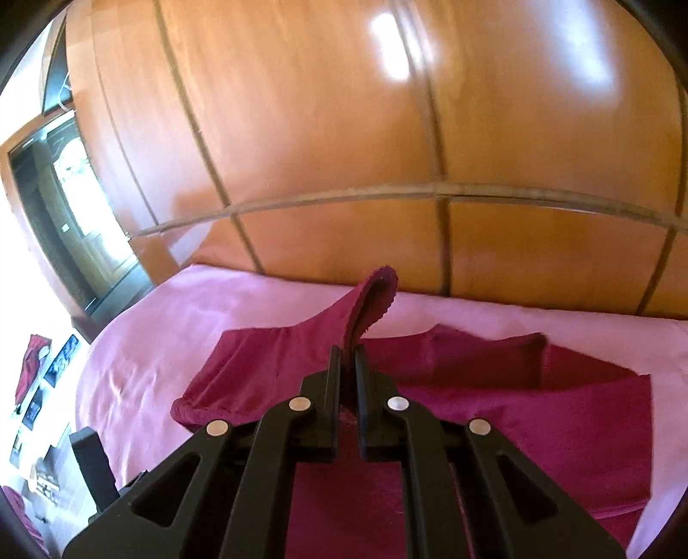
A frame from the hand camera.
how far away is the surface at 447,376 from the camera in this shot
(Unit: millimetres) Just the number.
249
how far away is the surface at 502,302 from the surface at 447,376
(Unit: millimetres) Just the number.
196
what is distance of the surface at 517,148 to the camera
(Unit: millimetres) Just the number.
229
